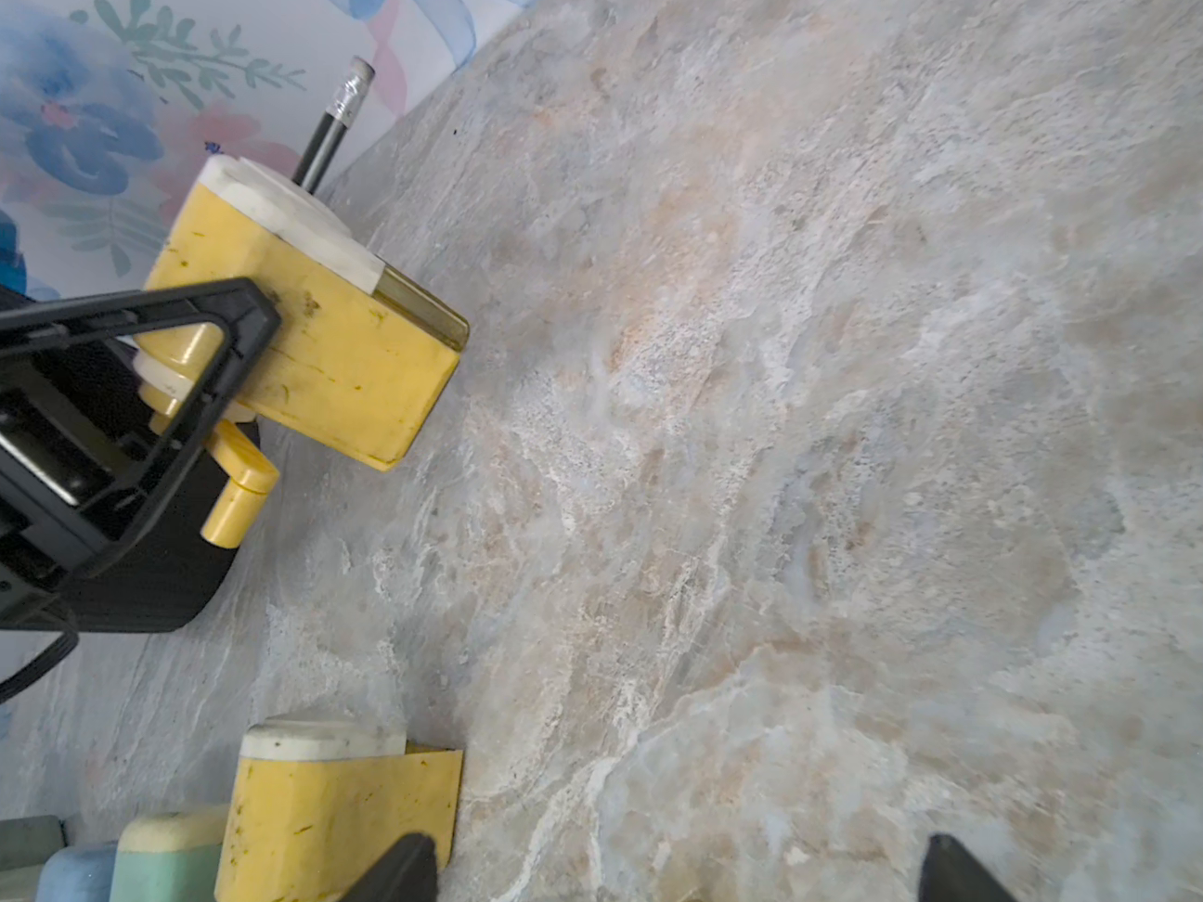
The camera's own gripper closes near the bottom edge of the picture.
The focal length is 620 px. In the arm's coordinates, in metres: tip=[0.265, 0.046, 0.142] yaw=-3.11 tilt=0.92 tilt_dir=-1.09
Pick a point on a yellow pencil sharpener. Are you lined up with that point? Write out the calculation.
Yellow pencil sharpener: pixel (358, 362)
Spot straight below the gripper: (891, 803)
Gap right in the image ≈ -0.137 m
Gap up in the image ≈ 0.129 m
Image right, in the arm's axes = (cos(yaw), sin(yaw)) = (cos(-3.11), sin(-3.11)) = (-1.000, -0.032)
Image up, in the arm's axes = (-sin(yaw), cos(yaw)) = (0.032, -1.000)
Move = gap right × image right + gap up × image up = -0.137 × (-1.000, -0.032) + 0.129 × (0.032, -1.000) = (0.141, -0.125) m
Goal = tip + move = (0.265, 0.046) + (0.141, -0.125) = (0.406, -0.079) m
Length of the move = √(0.141² + (-0.125)²) = 0.188 m
Lined up (within 0.02 m)? 0.188 ≥ 0.02, so no
